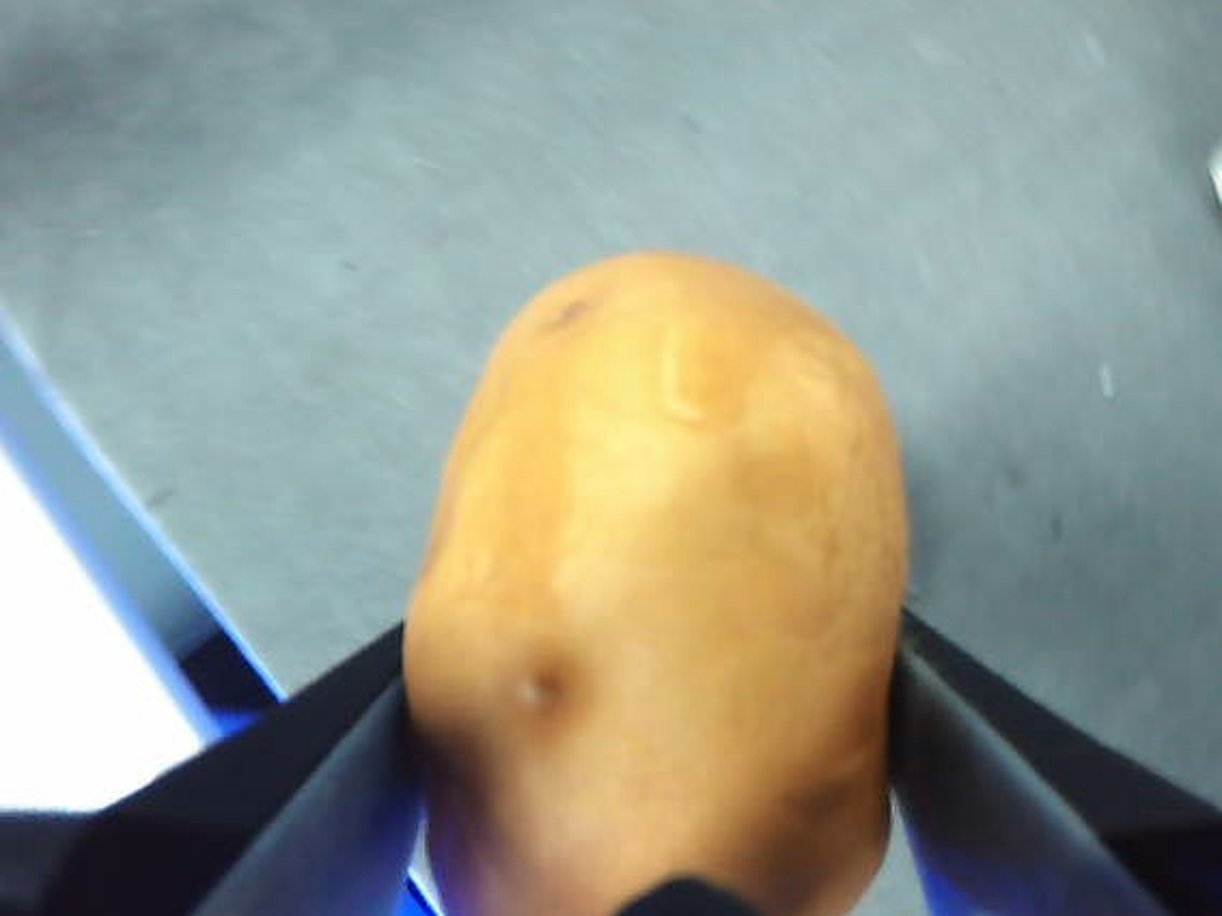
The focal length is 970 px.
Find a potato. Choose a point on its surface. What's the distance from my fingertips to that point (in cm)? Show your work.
Where the fingertips would meet: at (671, 628), depth ≈ 13.4 cm
Potato: at (667, 595), depth ≈ 8.9 cm
Forward = object depth - fingertip depth = 8.9 - 13.4 = -4.5 cm
Right of the fingertips ≈ 0.0 cm
Down from the fingertips ≈ -1.2 cm
Straight-line distance = √(forward² + right² + down²) = √((-4.5)² + 0.0² + (-1.2)²) = 4.7 cm
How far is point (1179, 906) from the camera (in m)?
0.07
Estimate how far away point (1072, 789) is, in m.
0.09
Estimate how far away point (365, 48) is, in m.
0.39
